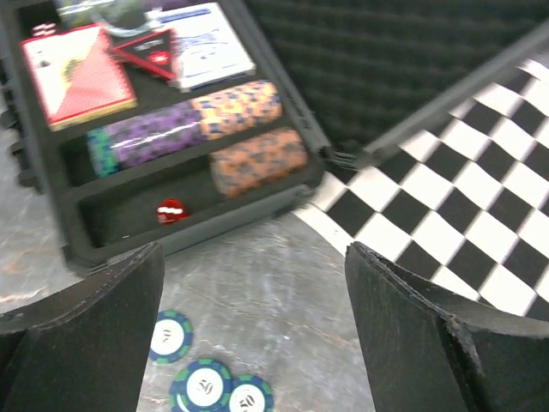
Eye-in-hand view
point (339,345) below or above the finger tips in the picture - Below.
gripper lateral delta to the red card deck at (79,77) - 14 cm left.
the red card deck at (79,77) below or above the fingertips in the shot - Above.
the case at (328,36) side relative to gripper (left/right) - Right.
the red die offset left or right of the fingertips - 6 cm left.
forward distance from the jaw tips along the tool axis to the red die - 9 cm.
